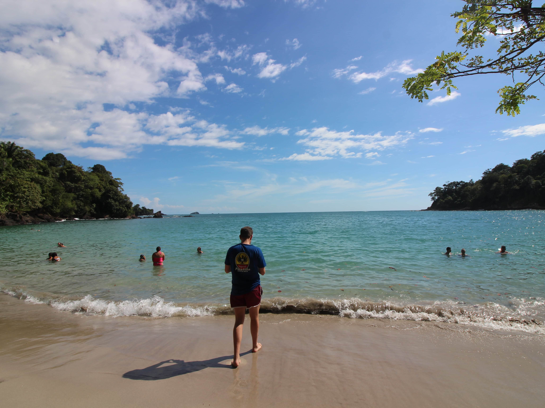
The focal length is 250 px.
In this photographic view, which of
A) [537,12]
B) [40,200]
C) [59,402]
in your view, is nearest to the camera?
[537,12]

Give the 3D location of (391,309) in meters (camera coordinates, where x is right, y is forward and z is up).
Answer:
(3.04, 6.20, -2.69)

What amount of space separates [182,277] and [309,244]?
34.2ft

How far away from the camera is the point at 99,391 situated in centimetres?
340

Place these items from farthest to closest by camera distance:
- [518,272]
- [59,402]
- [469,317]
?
[518,272]
[469,317]
[59,402]

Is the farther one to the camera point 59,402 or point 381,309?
point 381,309

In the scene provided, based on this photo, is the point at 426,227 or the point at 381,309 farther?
the point at 426,227

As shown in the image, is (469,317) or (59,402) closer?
(59,402)

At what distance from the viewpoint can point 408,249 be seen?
15.5 meters

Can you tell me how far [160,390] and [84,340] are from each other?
280 cm

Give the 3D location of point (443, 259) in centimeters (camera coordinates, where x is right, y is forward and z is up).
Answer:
(885, 1245, -290)

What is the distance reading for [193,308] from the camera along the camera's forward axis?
22.2ft

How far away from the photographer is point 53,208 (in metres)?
57.5

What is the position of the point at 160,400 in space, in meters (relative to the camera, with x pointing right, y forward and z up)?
(-1.37, 3.18, -2.43)

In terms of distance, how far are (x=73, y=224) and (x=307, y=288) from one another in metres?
55.7

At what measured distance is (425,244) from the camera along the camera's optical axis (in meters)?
17.3

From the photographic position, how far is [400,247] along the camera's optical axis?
52.9 feet

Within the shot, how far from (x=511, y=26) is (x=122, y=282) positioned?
1241 cm

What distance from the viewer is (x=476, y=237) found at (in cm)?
2059

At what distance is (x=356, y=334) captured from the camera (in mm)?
5053

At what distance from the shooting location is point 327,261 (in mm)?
12311

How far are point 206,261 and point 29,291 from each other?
21.7 feet

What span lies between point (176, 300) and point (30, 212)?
62745 millimetres
